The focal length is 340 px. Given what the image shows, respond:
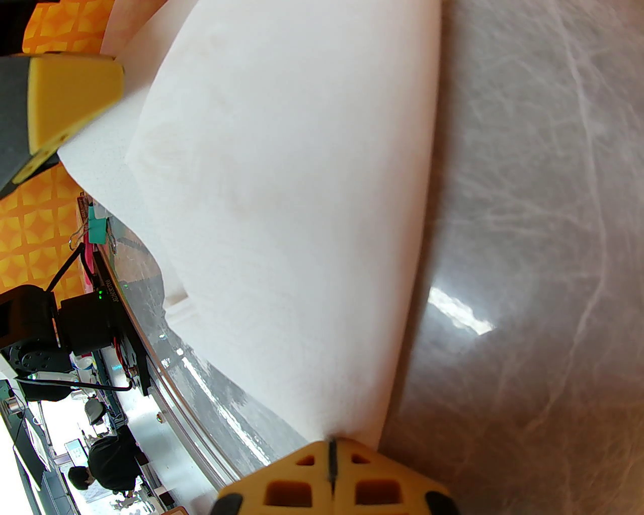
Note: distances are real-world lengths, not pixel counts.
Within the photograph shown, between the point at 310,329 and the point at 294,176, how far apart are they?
36 millimetres

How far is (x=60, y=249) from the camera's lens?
0.474 meters

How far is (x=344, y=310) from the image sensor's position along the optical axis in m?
0.072

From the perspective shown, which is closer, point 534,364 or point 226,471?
point 534,364

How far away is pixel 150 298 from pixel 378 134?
0.191 m

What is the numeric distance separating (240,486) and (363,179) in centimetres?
7.1

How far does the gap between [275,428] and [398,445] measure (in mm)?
59

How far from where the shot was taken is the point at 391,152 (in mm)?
61

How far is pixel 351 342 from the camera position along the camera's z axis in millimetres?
74

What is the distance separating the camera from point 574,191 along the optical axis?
0.134 feet

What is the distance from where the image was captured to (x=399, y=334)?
0.068 m

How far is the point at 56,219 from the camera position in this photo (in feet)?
1.462

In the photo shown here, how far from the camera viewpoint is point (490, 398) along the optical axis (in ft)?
0.191

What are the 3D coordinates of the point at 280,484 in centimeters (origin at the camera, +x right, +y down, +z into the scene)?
(-1.1, 4.9, 6.8)

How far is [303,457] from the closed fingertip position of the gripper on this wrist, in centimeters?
1.5

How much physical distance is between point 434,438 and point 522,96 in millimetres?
74

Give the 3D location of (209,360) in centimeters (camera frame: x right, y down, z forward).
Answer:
(-5.1, 3.7, 13.8)

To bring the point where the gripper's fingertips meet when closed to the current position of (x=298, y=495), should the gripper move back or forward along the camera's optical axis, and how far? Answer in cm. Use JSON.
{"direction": "back", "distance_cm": 2.0}

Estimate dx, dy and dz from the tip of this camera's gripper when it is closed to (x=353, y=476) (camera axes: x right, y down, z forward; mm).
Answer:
(4, -2, -22)

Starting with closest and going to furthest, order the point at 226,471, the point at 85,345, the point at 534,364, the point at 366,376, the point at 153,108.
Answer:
the point at 534,364, the point at 366,376, the point at 153,108, the point at 226,471, the point at 85,345

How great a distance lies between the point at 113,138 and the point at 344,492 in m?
0.155

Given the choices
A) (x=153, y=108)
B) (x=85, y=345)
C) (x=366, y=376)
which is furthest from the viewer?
(x=85, y=345)

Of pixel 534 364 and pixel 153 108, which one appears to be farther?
pixel 153 108

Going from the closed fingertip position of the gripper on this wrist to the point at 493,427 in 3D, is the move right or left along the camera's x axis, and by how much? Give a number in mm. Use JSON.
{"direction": "right", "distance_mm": 33}

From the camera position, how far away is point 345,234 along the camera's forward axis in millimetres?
68

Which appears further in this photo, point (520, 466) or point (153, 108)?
point (153, 108)

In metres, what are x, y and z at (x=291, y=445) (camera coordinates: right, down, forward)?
(-0.013, 0.064, 0.115)
